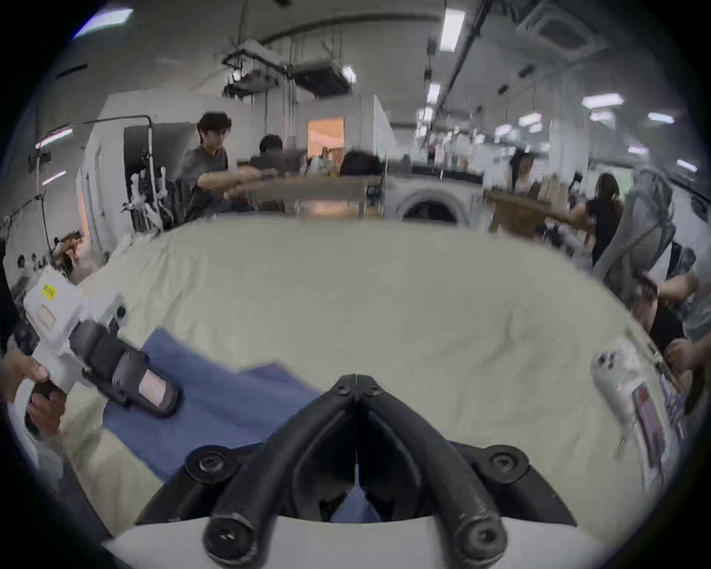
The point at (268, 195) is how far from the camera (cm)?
approx. 123.4 centimetres
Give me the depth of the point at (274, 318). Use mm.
approx. 292 millimetres
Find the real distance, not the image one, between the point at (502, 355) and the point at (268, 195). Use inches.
approx. 56.6 inches
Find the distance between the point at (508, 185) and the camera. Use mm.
approx. 1472 millimetres
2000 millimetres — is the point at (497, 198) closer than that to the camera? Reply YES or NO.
YES
